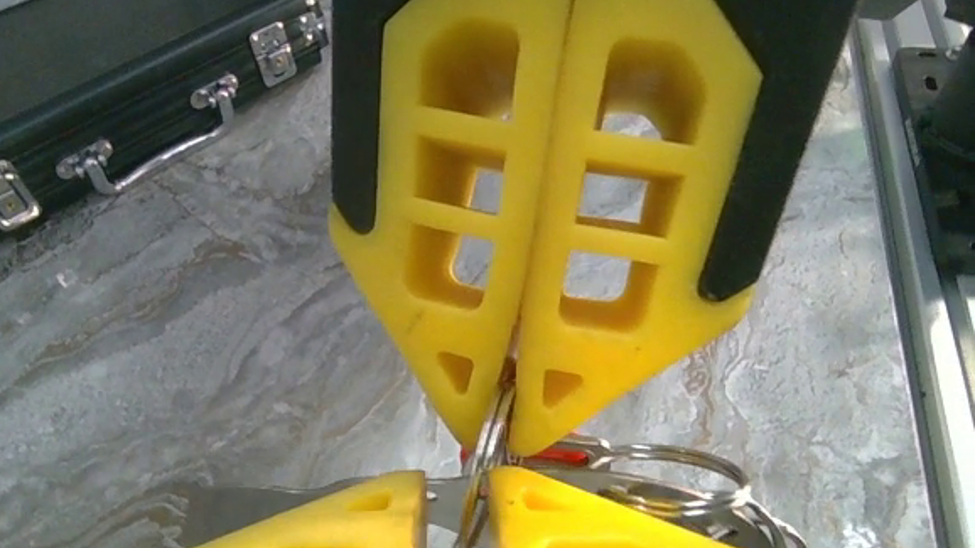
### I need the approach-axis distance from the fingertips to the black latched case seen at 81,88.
~13.3 inches

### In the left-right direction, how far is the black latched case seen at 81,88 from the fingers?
9.0 inches to the left

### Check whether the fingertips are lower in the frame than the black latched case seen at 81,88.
yes

